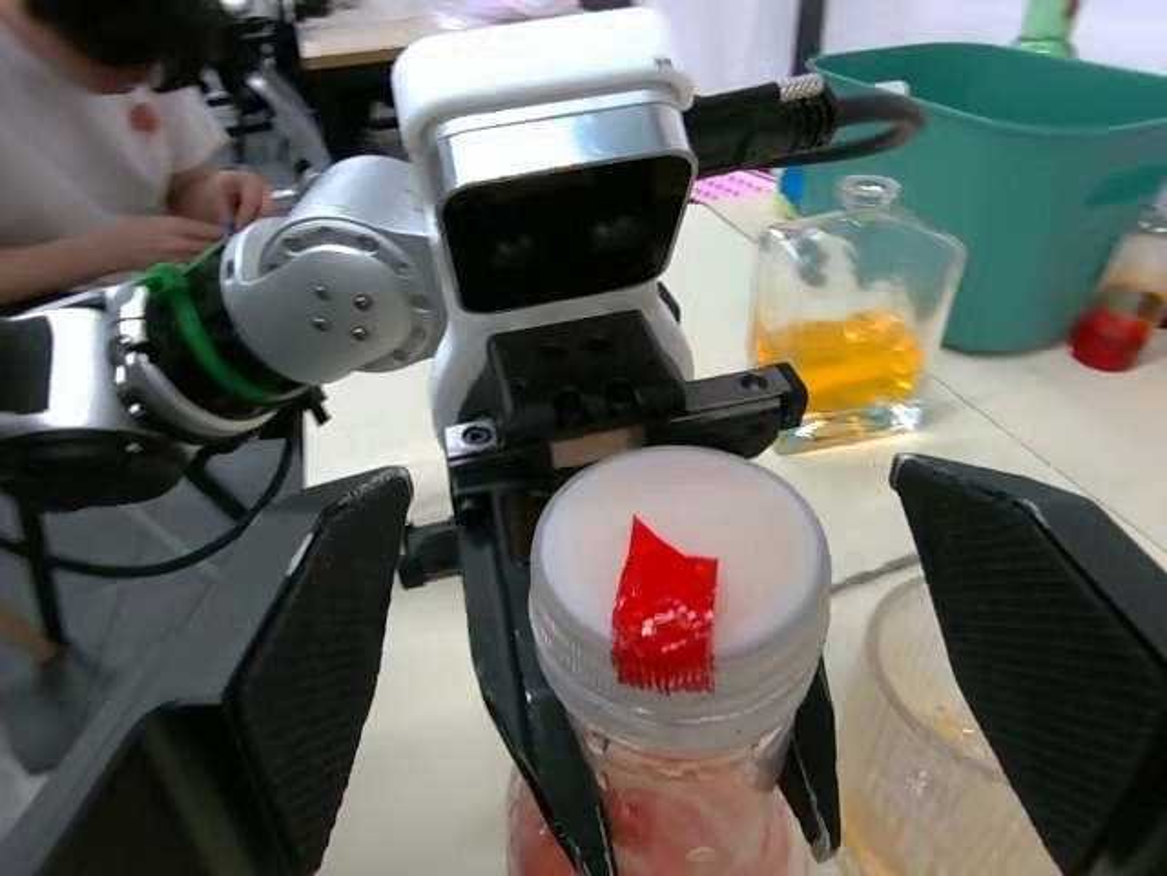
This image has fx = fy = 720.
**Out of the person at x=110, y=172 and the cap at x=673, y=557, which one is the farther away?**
The person.

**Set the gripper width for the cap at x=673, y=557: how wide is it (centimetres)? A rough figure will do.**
4 cm.

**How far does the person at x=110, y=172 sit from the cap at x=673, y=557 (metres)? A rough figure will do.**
1.09 m.

